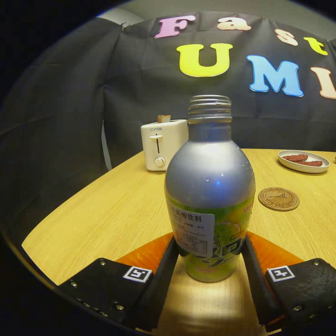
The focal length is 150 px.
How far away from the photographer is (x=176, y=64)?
2.069ft

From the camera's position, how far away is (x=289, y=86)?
1.659ft

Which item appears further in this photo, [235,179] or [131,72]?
[131,72]

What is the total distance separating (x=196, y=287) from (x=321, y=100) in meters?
1.082

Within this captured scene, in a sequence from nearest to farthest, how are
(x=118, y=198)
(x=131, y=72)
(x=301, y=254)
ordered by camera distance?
(x=301, y=254), (x=118, y=198), (x=131, y=72)

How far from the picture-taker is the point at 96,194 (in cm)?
39.3

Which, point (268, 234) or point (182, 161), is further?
point (268, 234)

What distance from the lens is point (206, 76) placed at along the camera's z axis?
2.036ft

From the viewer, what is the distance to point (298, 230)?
15.7 cm

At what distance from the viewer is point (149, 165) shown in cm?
45.5

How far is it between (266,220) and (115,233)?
0.876 feet

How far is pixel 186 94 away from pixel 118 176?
0.542 m

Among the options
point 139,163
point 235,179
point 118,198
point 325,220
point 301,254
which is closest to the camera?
point 235,179

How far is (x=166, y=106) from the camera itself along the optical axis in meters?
0.726

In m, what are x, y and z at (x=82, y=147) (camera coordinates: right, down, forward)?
(-0.485, -0.131, 0.752)

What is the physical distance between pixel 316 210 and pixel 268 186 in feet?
0.450

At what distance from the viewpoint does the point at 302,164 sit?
0.347 meters

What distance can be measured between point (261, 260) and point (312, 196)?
28.6 cm

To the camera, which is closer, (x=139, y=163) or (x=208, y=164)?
(x=208, y=164)

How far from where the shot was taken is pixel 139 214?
0.284 meters

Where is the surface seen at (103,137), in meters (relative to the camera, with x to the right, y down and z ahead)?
(-0.412, -0.210, 0.870)

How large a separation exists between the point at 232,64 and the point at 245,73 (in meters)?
0.088

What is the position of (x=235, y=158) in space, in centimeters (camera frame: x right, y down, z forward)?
(3.9, -0.7, 8.4)
